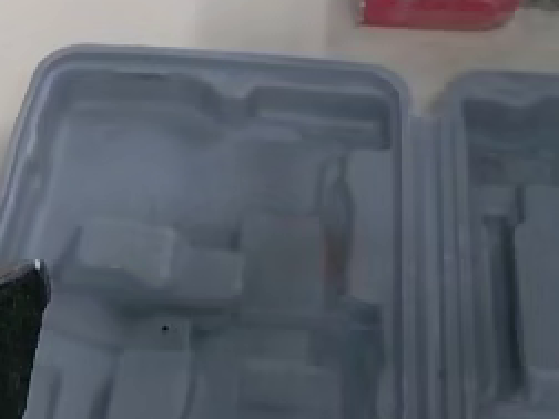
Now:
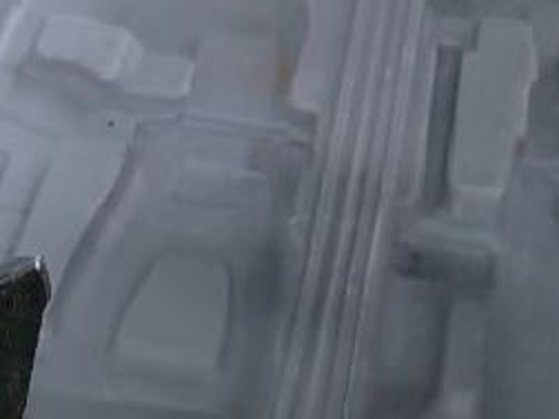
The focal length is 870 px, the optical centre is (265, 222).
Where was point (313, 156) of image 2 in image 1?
[385, 351]
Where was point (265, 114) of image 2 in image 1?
[320, 304]
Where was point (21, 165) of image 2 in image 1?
[77, 386]
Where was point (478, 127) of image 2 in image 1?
[541, 303]
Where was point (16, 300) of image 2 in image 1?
on the gripper
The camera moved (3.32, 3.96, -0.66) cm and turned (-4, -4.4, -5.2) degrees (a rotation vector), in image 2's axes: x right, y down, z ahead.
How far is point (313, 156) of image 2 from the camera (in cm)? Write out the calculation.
Match in image 1: (385, 351)
Lens distortion: small
Without the rotation = (385, 351) rotated by (4, 4.4, 5.2) degrees = (443, 304)
Parallax in y = 304 - 156 = 148 px
Pixels from centre = 304 - 222 = 82 px
Depth = (focal length × move down - pixels from centre × move ahead) / parallax = (870 × 3.96 - 82 × (-0.66)) / 148 = (3445.2 - (-54.12)) / 148 = 3499.32 / 148 = 23.6 cm
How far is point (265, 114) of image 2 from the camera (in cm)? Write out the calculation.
Match in image 1: (320, 304)
Lens distortion: small
Without the rotation = (320, 304) rotated by (4, 4.4, 5.2) degrees = (382, 251)
Parallax in y = 251 - 114 = 137 px
Pixels from centre = 251 - 222 = 29 px
Depth = (focal length × move down - pixels from centre × move ahead) / parallax = (870 × 3.96 - 29 × (-0.66)) / 137 = (3445.2 - (-19.14)) / 137 = 3464.34 / 137 = 25.3 cm
